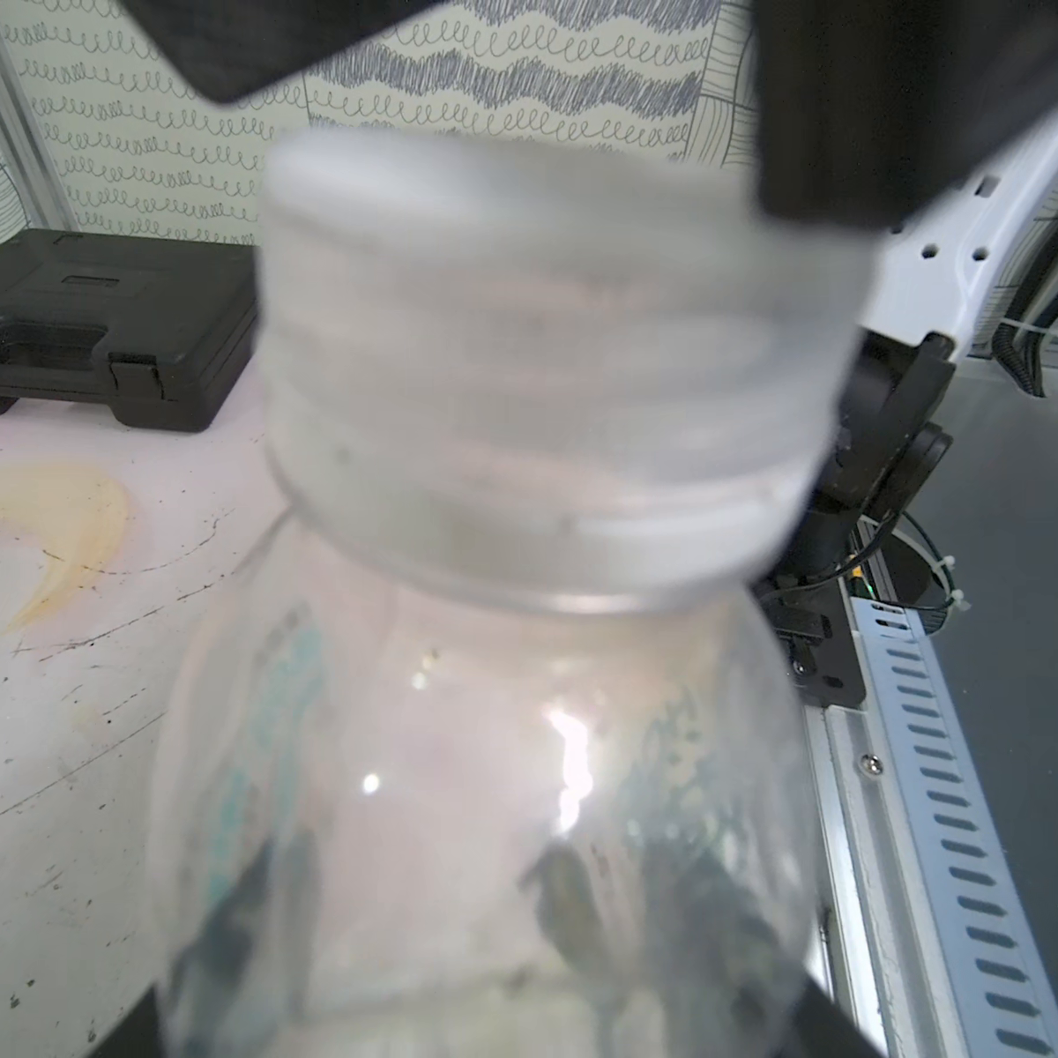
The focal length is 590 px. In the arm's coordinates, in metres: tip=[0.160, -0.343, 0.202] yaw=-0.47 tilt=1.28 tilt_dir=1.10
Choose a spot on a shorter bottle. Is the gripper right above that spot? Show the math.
Shorter bottle: pixel (610, 846)
Spot straight below the gripper: (487, 1045)
Error right in the image ≈ 0.014 m
Error up in the image ≈ -0.011 m (measured in the arm's xy plane; from this camera angle, the point appears above the landing spot)
Image right, in the arm's axes = (cos(yaw), sin(yaw)) = (cos(-0.47), sin(-0.47)) = (0.892, -0.453)
Image up, in the arm's axes = (-sin(yaw), cos(yaw)) = (0.453, 0.892)
Move = error right × image right + error up × image up = 0.014 × (0.892, -0.453) + (-0.011) × (0.453, 0.892) = (0.008, -0.016) m
New position = tip + move = (0.160, -0.343) + (0.008, -0.016) = (0.168, -0.359) m
Distance to move = √(0.008² + (-0.016)²) = 0.018 m
Lined up (within 0.02 m)? 0.018 < 0.02, so yes
